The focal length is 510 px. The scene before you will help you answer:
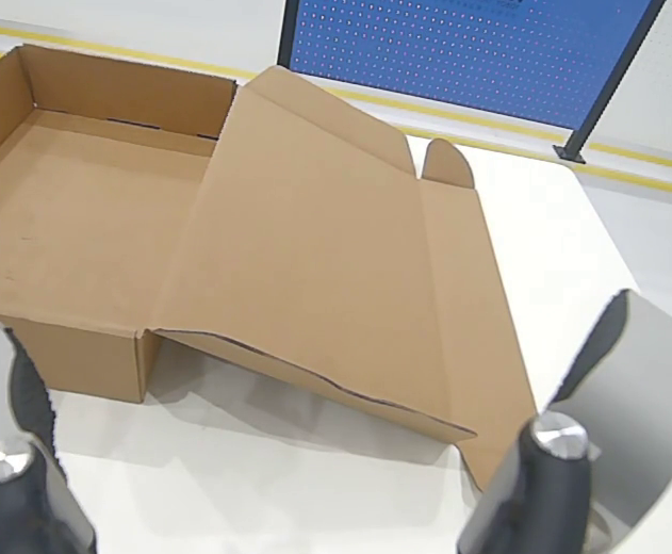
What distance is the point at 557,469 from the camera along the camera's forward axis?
7.7 cm

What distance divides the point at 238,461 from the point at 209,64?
7.937ft

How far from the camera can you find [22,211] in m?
0.392

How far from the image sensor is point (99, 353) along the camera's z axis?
0.908ft

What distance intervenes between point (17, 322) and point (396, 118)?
2.299 m

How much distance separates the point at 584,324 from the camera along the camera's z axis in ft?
1.460

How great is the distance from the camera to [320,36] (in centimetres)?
229.2

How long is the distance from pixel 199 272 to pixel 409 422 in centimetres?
15.1

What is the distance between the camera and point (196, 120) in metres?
0.509

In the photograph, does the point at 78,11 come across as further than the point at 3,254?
Yes

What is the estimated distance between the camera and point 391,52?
234.1 centimetres

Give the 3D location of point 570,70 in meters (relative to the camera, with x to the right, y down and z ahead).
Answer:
(1.045, -0.918, 2.372)

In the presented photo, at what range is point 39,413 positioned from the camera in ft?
0.308

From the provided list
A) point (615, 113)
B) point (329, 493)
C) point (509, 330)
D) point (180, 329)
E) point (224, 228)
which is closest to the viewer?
point (180, 329)

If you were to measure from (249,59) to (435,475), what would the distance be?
7.829 ft

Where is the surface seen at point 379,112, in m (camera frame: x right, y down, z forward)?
(0.203, -0.756, 2.400)

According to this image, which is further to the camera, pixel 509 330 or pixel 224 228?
pixel 509 330

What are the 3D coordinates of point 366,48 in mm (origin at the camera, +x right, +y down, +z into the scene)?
(141, -1021, 2330)

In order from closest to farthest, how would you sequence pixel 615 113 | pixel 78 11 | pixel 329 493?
1. pixel 329 493
2. pixel 78 11
3. pixel 615 113

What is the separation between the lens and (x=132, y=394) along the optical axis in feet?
0.971

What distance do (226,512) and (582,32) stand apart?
2.555 meters

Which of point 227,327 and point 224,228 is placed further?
point 224,228

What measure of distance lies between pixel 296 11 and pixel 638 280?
68.41 inches
